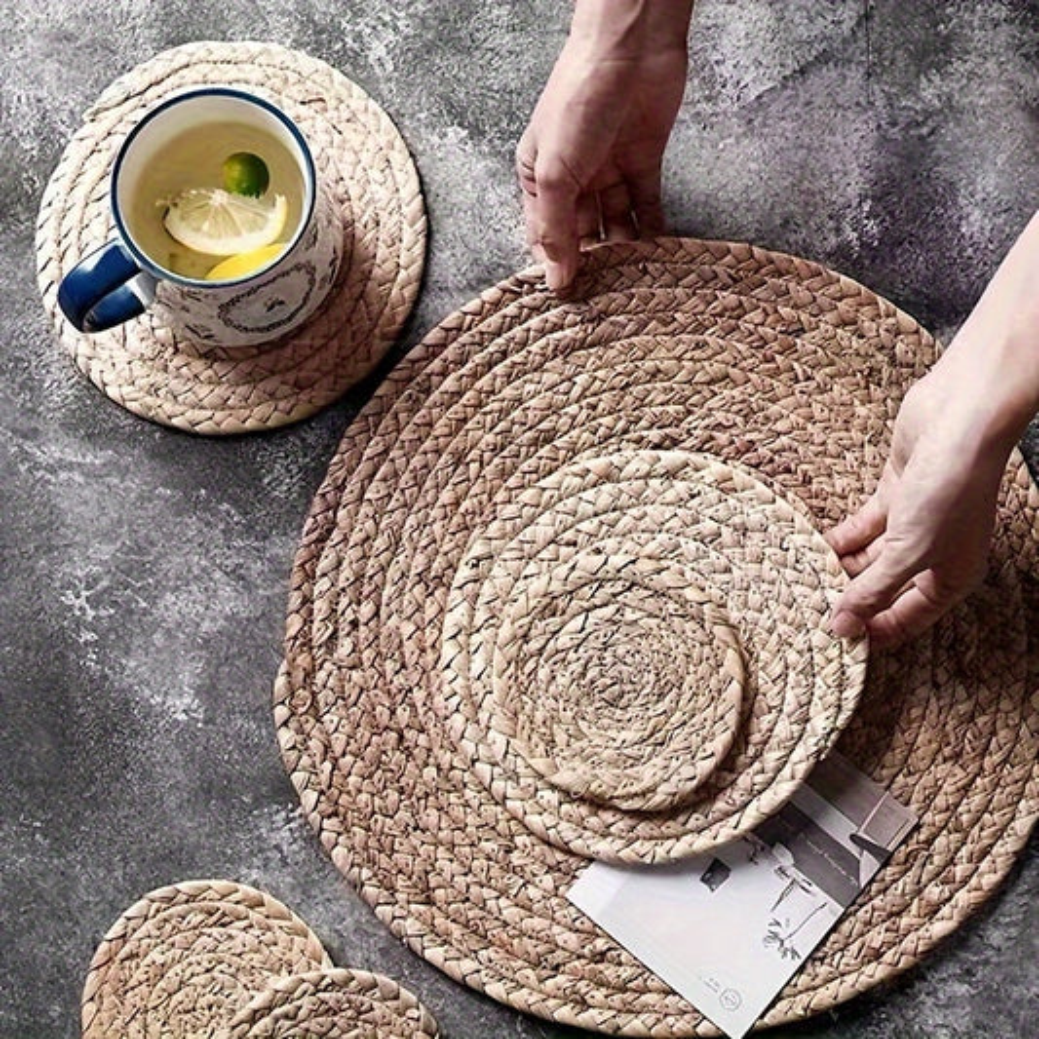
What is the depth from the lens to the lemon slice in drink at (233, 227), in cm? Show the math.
Edges: (163, 217), (284, 228)
True span across the view ≈ 6.6 cm
Apparent span = √((284 − 163)² + (228 − 217)²) = 121 px
Focal length ≈ 1640 px
Depth = focal length × true span ÷ apparent span = 1640 × 6.6 ÷ 121 = 89.5 cm
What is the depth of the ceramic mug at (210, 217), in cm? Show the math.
Edges: (61, 278), (337, 276)
True span across the view ≈ 14.8 cm
Apparent span = √((337 − 61)² + (278 − 276)²) = 276 px
Depth = focal length × true span ÷ apparent span = 1640 × 14.8 ÷ 276 = 87.9 cm
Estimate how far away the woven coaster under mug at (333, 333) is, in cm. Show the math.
Edges: (34, 237), (428, 237)
True span across the view ≈ 23.2 cm
Apparent span = 428 − 34 = 394 px
Depth = focal length × true span ÷ apparent span = 1640 × 23.2 ÷ 394 = 96.6 cm
